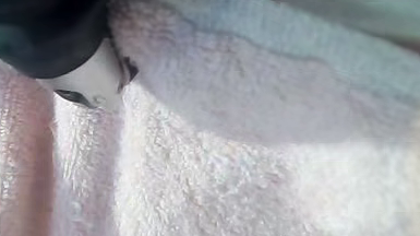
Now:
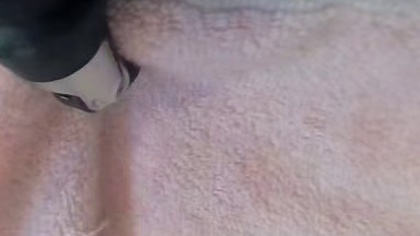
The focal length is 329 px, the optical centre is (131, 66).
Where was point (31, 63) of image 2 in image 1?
on the gripper
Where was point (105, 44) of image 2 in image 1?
on the gripper
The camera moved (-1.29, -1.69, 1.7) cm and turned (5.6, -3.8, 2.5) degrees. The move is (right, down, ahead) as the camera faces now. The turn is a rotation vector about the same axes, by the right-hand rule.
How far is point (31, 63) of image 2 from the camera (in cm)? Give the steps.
Match in image 1: it moves with the camera, so can't triangulate
Depth: about 7.6 cm
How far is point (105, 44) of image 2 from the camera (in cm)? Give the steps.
Match in image 1: it moves with the camera, so can't triangulate
Depth: about 9.2 cm
